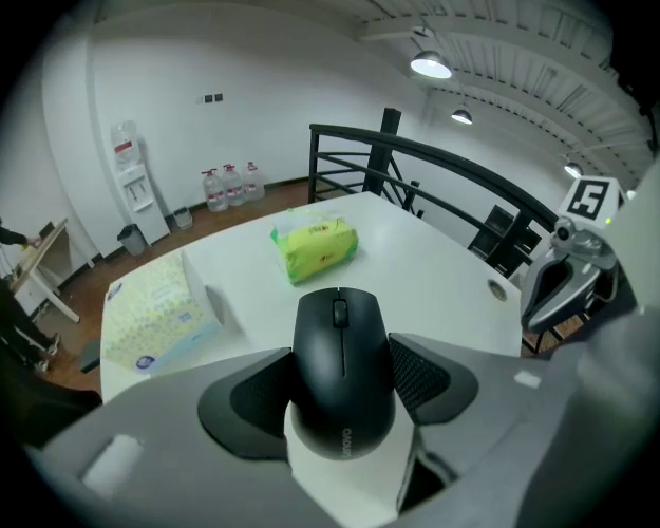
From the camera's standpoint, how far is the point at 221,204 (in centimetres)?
178.0

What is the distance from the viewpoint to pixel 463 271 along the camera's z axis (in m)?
0.306

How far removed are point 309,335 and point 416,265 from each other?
0.284 meters

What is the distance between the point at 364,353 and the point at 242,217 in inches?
83.44

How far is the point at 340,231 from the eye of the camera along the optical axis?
0.842ft

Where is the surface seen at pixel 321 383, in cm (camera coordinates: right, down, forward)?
(-0.5, 7.1, 8.2)

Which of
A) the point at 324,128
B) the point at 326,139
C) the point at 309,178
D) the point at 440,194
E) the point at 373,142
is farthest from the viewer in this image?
the point at 440,194

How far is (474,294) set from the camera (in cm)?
26.1

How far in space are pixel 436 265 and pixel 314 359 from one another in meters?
0.335

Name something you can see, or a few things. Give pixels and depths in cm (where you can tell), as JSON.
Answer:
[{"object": "green pack", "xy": [316, 248], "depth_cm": 23.3}, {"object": "black computer mouse", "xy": [342, 342], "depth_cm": 9.5}, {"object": "tissue box", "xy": [151, 308]}, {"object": "marker cube", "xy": [590, 199]}]

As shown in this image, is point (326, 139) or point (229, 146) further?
point (326, 139)

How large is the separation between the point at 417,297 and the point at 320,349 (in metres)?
0.218

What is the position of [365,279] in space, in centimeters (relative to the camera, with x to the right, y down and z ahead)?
(6.1, 2.6, 26.8)

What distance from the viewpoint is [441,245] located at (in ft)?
1.226

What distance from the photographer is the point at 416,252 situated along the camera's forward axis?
0.336 metres

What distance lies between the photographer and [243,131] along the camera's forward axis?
1.571 m

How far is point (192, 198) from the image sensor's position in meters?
1.641

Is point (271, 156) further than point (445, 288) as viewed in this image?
Yes
